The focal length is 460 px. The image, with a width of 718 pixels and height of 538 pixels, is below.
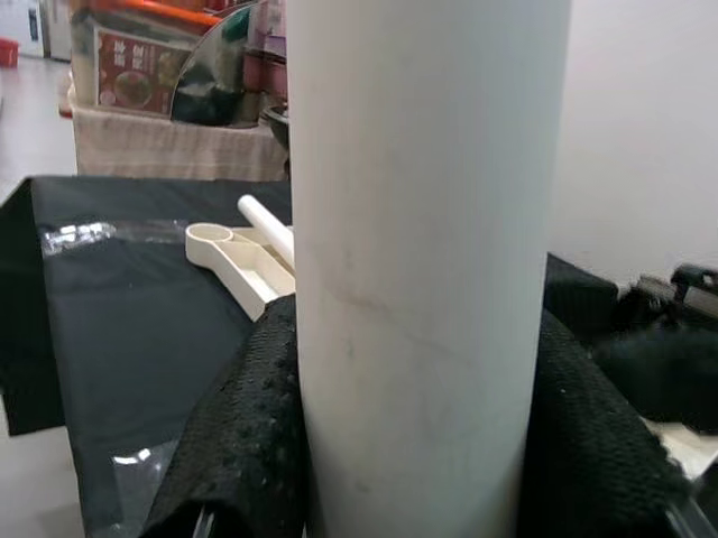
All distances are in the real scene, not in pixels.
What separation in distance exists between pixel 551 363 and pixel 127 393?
0.380m

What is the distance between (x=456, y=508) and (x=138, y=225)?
647 mm

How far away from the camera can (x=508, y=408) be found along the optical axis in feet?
0.195

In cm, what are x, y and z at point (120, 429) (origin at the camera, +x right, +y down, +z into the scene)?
(-17.9, 11.9, 33.3)

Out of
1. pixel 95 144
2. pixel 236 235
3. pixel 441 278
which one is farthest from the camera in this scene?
pixel 95 144

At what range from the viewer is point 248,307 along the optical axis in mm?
495

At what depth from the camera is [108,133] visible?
1138 mm

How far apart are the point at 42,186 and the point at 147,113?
0.604m

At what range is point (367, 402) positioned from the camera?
5.7 cm

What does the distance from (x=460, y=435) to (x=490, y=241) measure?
0.080 ft

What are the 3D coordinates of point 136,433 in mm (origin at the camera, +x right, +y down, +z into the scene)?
(-168, 122, 334)

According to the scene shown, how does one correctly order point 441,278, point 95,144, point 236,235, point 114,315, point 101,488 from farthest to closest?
point 95,144, point 236,235, point 114,315, point 101,488, point 441,278

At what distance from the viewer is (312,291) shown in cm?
6.1

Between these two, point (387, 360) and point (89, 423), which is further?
point (89, 423)

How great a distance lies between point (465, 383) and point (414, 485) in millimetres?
16

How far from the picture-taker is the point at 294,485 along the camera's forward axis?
0.059m

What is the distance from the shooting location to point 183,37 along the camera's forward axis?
117.8cm

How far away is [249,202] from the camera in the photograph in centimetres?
62.7

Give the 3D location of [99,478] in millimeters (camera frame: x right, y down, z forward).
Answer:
(-177, 140, 302)

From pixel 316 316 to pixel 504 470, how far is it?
0.108ft

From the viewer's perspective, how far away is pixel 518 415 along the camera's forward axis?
0.062 meters

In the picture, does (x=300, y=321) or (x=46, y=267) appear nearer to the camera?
(x=300, y=321)

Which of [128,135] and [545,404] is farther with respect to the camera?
[128,135]
